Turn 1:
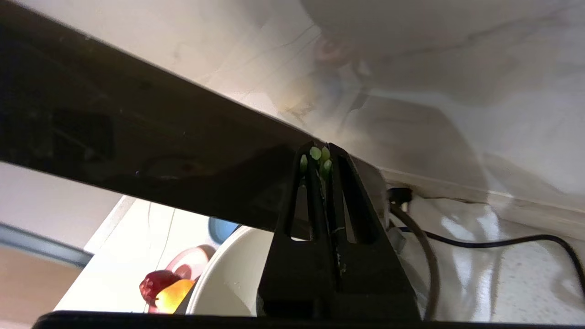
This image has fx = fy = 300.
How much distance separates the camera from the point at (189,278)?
645 mm
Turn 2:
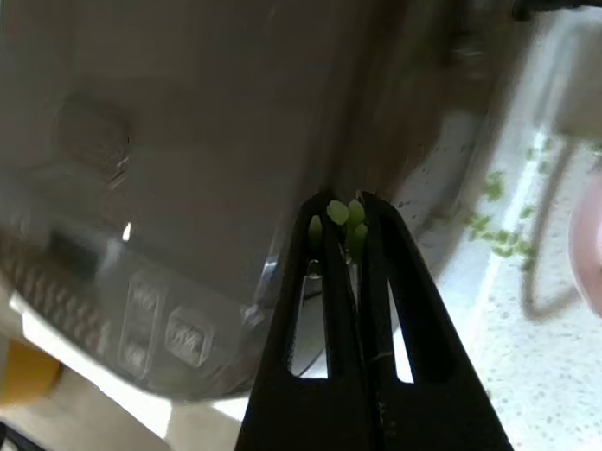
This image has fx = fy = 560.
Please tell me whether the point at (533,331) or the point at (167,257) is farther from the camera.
The point at (533,331)
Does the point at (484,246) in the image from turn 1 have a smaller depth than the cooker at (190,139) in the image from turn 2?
No
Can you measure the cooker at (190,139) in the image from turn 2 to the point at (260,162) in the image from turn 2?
35 mm
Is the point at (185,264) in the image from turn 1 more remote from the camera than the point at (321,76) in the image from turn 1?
Yes
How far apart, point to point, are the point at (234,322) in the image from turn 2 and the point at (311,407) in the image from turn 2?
145 mm
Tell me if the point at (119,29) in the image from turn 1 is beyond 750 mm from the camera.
No
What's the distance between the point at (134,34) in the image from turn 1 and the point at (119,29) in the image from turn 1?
23 mm
